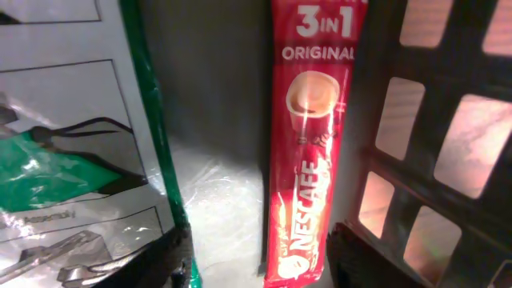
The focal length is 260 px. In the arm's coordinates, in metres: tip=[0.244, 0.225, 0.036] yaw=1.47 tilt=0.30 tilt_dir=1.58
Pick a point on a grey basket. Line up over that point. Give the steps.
Grey basket: at (376, 128)
Where the gripper would land: (242, 204)
Error right in the image ≈ 0.049 m
Error up in the image ≈ 0.035 m
Image right, in the arm's axes = (cos(yaw), sin(yaw)) = (cos(1.47), sin(1.47)) = (0.101, 0.995)
Image up, in the arm's axes = (-sin(yaw), cos(yaw)) = (-0.995, 0.101)
Move = error right · image right + error up · image up = 0.049 · (0.101, 0.995) + 0.035 · (-0.995, 0.101) = (-0.030, 0.052) m
New position = tip + move = (0.244, 0.225) + (-0.030, 0.052) = (0.214, 0.277) m
Distance to move = √((-0.030)² + 0.052²) = 0.060 m
Already lined up (within 0.02 m)? 0.060 ≥ 0.02, so no
